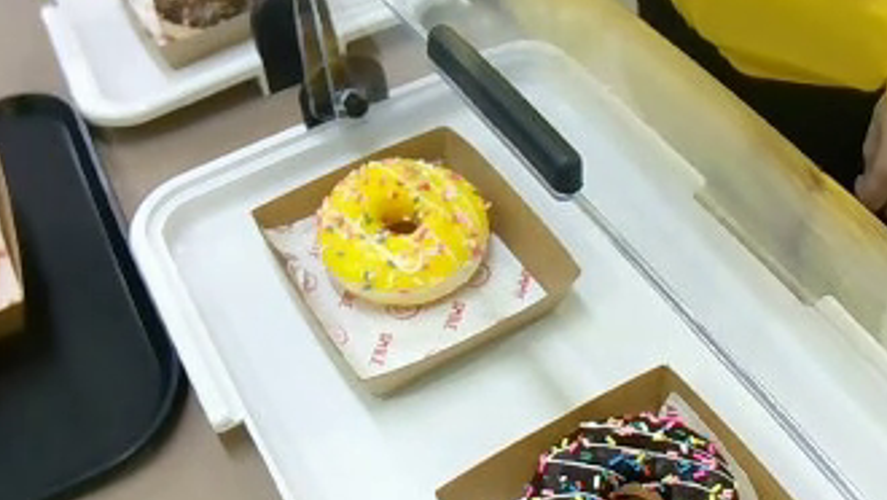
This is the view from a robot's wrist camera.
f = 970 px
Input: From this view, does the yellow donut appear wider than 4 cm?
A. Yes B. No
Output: A
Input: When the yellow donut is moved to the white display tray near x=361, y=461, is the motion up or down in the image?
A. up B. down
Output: B
